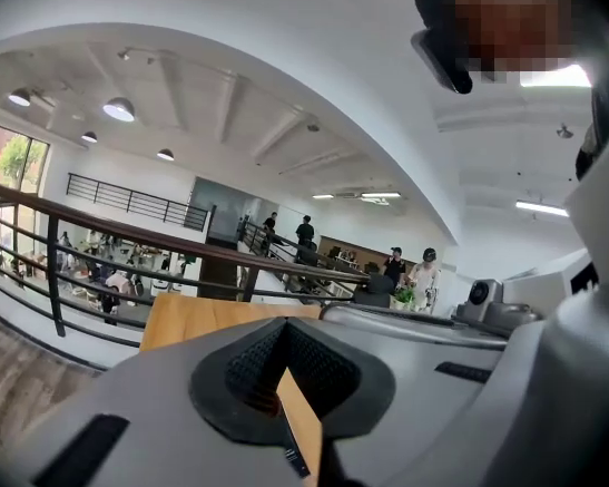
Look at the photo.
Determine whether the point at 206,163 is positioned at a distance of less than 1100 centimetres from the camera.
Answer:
Yes
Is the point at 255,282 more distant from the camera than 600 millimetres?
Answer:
Yes
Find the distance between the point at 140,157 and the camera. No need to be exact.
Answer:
374 centimetres
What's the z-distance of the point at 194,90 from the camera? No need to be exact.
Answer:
251 centimetres
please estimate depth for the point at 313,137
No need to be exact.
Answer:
368 centimetres
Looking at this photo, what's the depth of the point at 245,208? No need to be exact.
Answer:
666 centimetres
